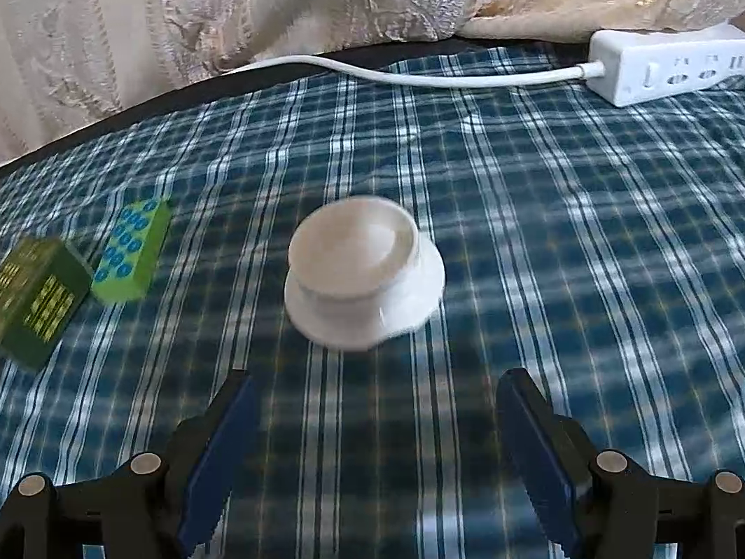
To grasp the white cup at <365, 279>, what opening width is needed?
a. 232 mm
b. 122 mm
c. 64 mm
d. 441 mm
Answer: c
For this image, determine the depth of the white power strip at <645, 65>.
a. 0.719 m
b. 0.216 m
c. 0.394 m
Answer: b
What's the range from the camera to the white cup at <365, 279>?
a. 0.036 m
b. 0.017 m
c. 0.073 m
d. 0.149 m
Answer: d
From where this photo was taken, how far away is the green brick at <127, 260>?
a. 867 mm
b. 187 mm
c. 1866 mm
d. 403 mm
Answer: b
